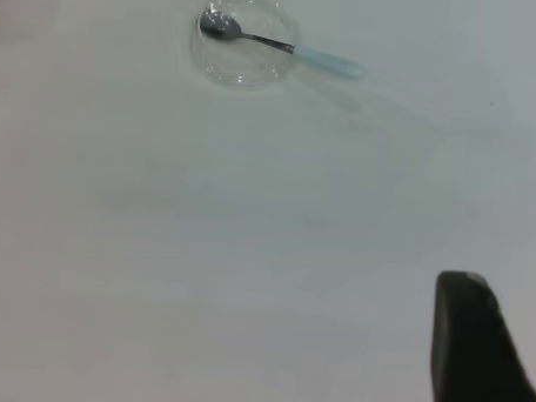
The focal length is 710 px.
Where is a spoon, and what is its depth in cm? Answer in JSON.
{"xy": [216, 25], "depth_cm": 56.5}
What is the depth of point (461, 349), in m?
0.098
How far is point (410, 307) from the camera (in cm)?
47.4
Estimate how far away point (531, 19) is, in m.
0.605
